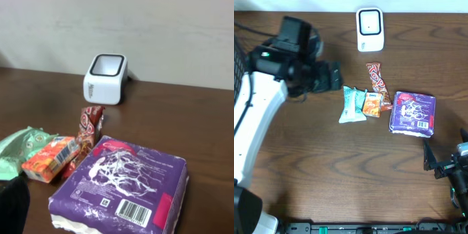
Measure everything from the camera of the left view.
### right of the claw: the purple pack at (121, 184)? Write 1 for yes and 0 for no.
0

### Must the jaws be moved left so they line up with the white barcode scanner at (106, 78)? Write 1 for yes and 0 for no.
1

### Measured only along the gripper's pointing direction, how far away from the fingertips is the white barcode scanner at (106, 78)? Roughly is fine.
38 cm

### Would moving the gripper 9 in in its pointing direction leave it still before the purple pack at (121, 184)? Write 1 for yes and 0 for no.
0

